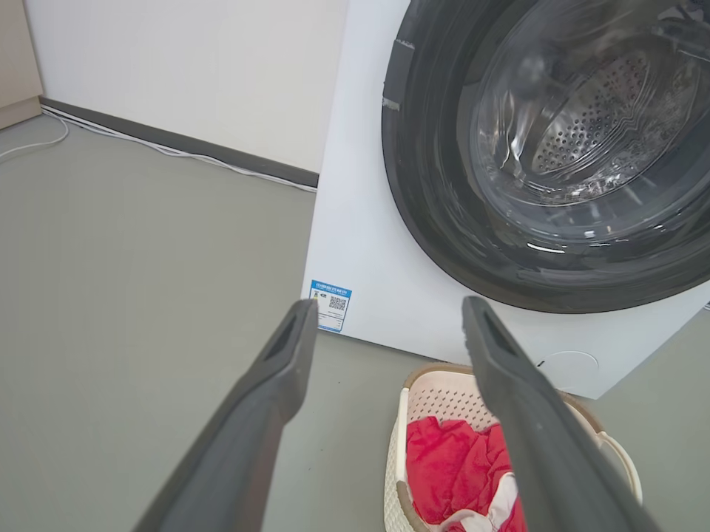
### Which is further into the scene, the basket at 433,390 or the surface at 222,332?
The surface at 222,332.

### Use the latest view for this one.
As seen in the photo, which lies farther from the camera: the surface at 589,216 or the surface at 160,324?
The surface at 160,324.

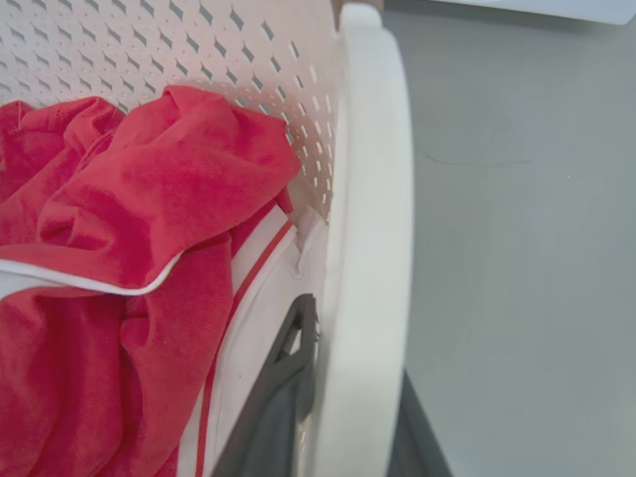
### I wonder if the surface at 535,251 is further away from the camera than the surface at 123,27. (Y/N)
Y.

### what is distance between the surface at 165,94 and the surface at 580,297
9.5 in.

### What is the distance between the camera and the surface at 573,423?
7.5 in.

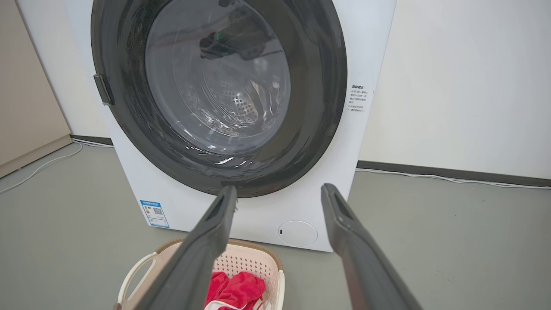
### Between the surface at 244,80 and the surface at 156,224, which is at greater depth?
The surface at 156,224.

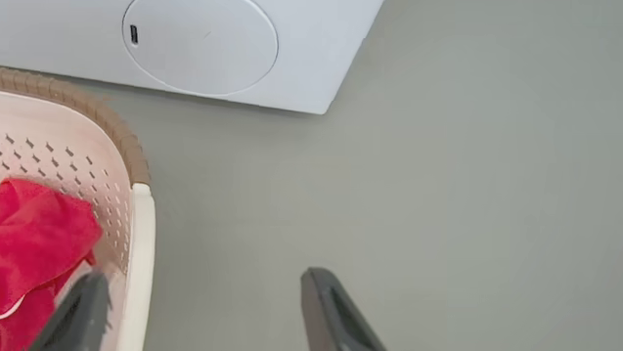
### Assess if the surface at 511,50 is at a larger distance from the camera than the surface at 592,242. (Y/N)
Y.

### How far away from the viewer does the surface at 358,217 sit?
14.7 in.

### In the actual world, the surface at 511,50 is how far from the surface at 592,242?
7.0 in.

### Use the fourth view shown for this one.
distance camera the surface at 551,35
19.6 in.

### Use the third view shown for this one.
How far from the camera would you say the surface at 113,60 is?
16.0 in.

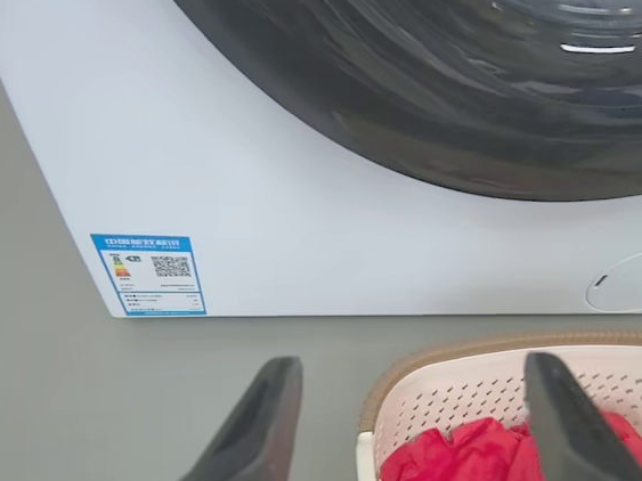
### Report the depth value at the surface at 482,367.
15.4 in.

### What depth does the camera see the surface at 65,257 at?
22.5 in.

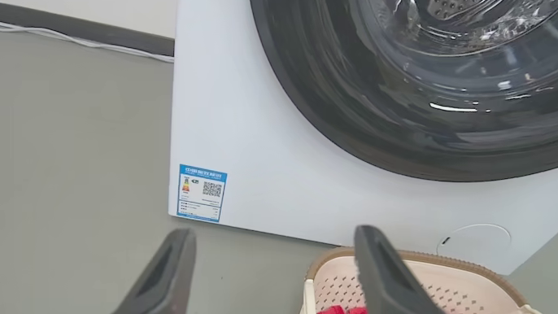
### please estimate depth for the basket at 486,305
21.8 in.

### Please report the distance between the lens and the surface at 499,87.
19.7 in.

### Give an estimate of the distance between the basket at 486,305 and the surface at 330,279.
9.6 in.

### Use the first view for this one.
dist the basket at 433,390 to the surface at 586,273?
11.1 in.

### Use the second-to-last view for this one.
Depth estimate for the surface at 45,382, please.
19.5 in.

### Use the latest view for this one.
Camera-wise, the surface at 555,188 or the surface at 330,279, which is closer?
The surface at 330,279.

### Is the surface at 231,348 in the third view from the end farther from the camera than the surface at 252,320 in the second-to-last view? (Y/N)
N.

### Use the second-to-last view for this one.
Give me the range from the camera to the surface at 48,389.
19.4 in.

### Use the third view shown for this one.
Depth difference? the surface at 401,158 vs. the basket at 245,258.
22.4 in.

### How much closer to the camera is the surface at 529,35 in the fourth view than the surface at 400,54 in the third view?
14.2 in.

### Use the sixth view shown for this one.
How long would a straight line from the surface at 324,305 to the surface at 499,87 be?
14.1 in.

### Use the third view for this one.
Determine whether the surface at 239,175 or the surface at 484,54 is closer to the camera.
The surface at 239,175.

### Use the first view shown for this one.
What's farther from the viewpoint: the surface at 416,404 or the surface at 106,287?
The surface at 106,287.

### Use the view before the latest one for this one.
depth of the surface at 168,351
20.3 in.

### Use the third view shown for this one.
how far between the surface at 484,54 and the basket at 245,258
46.4 in.

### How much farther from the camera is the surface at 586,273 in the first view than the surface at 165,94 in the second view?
12.2 in.

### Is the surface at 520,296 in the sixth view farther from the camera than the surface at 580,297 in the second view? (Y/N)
Y.

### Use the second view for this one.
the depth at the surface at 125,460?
6.3 in.

